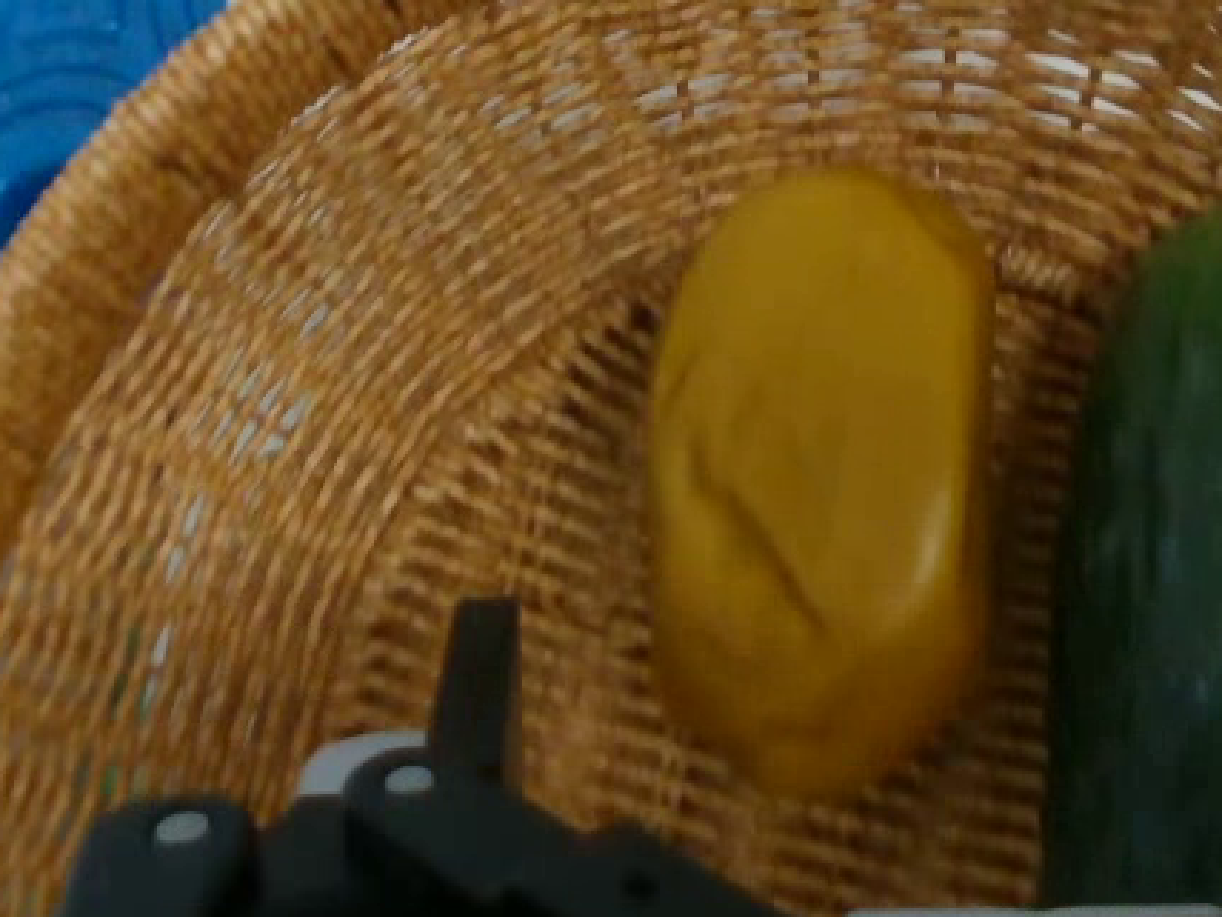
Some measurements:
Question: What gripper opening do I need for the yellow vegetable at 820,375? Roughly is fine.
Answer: 5 cm.

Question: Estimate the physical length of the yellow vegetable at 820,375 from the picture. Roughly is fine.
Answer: 9 cm.

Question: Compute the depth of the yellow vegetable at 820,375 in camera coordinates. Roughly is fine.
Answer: 24 cm.

